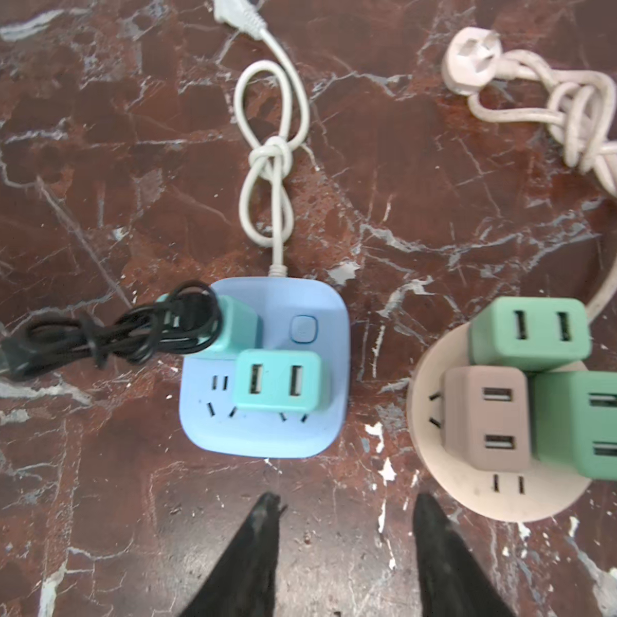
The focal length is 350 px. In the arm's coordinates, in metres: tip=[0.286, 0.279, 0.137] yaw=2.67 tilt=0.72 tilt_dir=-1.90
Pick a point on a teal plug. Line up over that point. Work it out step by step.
Teal plug: pixel (280, 378)
Spot straight below the gripper: (363, 448)
Gap right in the picture ≈ -0.032 m
Gap up in the picture ≈ 0.036 m
Picture right, in the arm's axes = (cos(yaw), sin(yaw)) = (cos(2.67), sin(2.67)) = (-0.891, 0.454)
Picture up, in the arm's axes = (-sin(yaw), cos(yaw)) = (-0.454, -0.891)
Move = gap right × picture right + gap up × picture up = -0.032 × (-0.891, 0.454) + 0.036 × (-0.454, -0.891) = (0.012, -0.047) m
Target = tip + move = (0.286, 0.279) + (0.012, -0.047) = (0.298, 0.232) m
Distance to move = √(0.012² + (-0.047)²) = 0.049 m
Lined up before moving (within 0.02 m)? 0.049 ≥ 0.02, so no
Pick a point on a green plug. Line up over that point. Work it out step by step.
Green plug: pixel (586, 422)
Spot straight below the gripper: (363, 448)
Gap right in the picture ≈ 0.095 m
Gap up in the picture ≈ 0.018 m
Picture right, in the arm's axes = (cos(yaw), sin(yaw)) = (cos(2.67), sin(2.67)) = (-0.891, 0.454)
Picture up, in the arm's axes = (-sin(yaw), cos(yaw)) = (-0.454, -0.891)
Move = gap right × picture right + gap up × picture up = 0.095 × (-0.891, 0.454) + 0.018 × (-0.454, -0.891) = (-0.093, 0.027) m
Target = tip + move = (0.286, 0.279) + (-0.093, 0.027) = (0.193, 0.306) m
Distance to move = √((-0.093)² + 0.027²) = 0.097 m
Lined up before moving (within 0.02 m)? 0.097 ≥ 0.02, so no
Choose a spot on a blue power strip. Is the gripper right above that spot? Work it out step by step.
Blue power strip: pixel (301, 309)
Spot straight below the gripper: (363, 448)
Gap right in the picture ≈ -0.034 m
Gap up in the picture ≈ 0.077 m
Picture right, in the arm's axes = (cos(yaw), sin(yaw)) = (cos(2.67), sin(2.67)) = (-0.891, 0.454)
Picture up, in the arm's axes = (-sin(yaw), cos(yaw)) = (-0.454, -0.891)
Move = gap right × picture right + gap up × picture up = -0.034 × (-0.891, 0.454) + 0.077 × (-0.454, -0.891) = (-0.005, -0.084) m
Target = tip + move = (0.286, 0.279) + (-0.005, -0.084) = (0.281, 0.195) m
Distance to move = √((-0.005)² + (-0.084)²) = 0.084 m
Lined up (within 0.02 m)? 0.084 ≥ 0.02, so no
